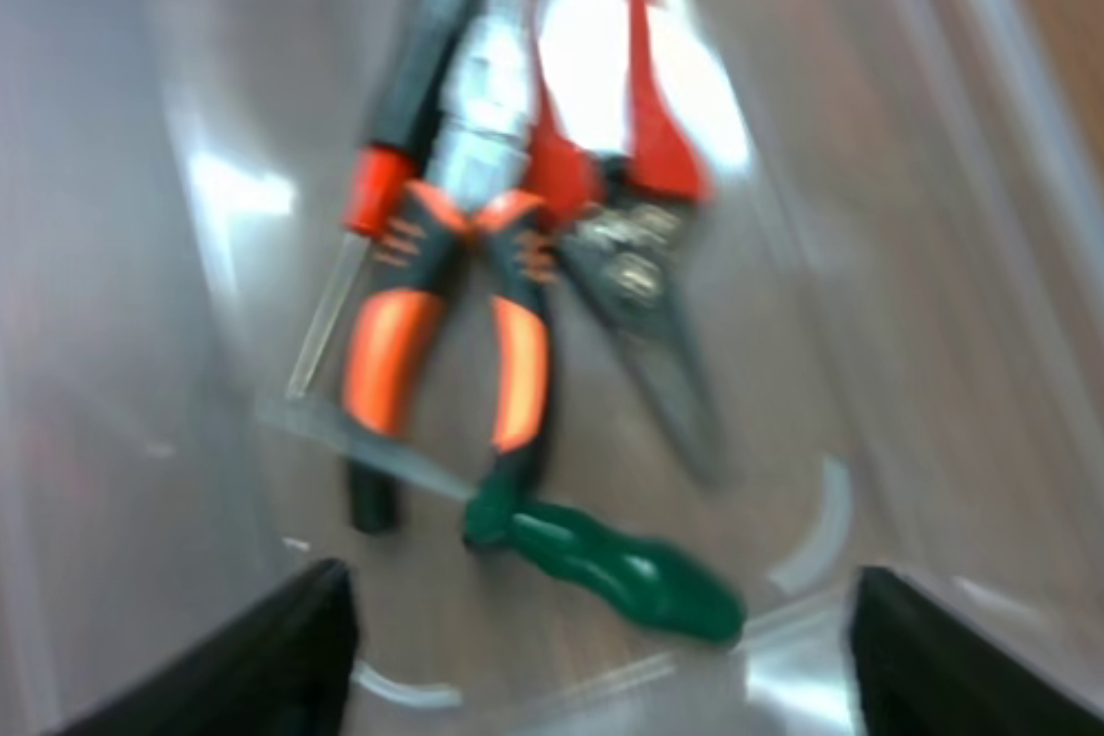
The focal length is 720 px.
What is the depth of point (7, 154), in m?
0.202
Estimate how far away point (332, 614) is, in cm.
8.7
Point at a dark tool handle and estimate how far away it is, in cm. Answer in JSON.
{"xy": [507, 223], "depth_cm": 18.3}
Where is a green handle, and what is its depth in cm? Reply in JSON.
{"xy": [640, 572], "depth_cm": 18.1}
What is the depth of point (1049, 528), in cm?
20.2
